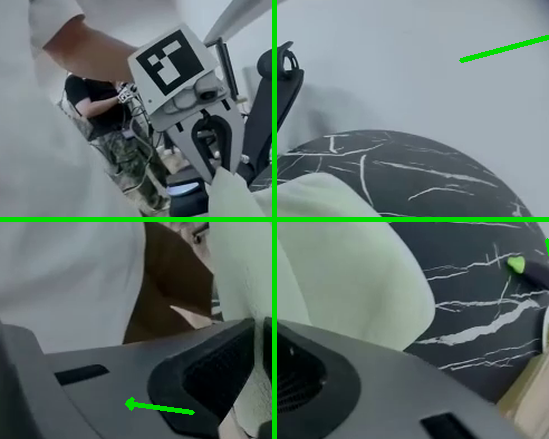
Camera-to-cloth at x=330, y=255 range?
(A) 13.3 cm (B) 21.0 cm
B
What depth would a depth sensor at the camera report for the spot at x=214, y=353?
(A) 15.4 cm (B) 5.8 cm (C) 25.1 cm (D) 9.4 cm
B
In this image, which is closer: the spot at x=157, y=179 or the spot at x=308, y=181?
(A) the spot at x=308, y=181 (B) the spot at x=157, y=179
A
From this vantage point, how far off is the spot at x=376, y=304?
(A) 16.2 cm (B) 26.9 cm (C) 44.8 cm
A
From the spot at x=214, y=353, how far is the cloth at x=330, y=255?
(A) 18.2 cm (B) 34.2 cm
A
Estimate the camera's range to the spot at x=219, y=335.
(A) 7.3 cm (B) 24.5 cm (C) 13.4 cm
A
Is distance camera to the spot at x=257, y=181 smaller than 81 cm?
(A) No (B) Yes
B
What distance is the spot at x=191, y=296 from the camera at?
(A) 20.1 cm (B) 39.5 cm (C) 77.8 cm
B
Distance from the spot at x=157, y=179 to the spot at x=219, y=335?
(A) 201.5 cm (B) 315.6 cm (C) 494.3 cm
A
